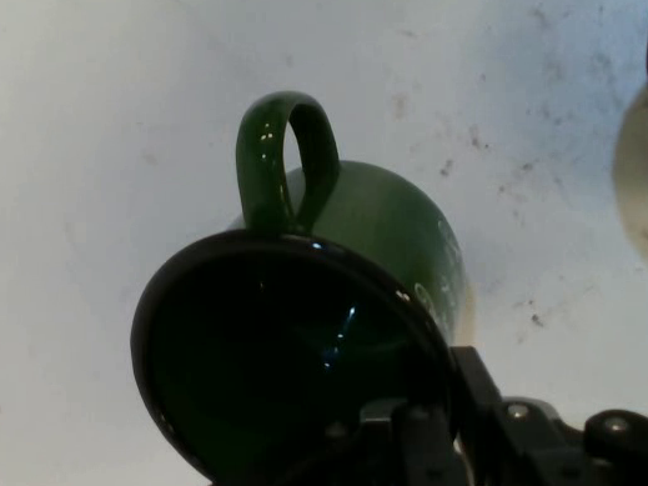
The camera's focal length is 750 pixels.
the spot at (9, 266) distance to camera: 38.9 cm.
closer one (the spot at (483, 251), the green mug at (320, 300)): The green mug at (320, 300).
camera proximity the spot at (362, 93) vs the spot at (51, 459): The spot at (362, 93).
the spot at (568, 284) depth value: 28.8 cm.
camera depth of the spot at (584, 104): 28.3 cm.
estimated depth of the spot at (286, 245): 15.8 cm.
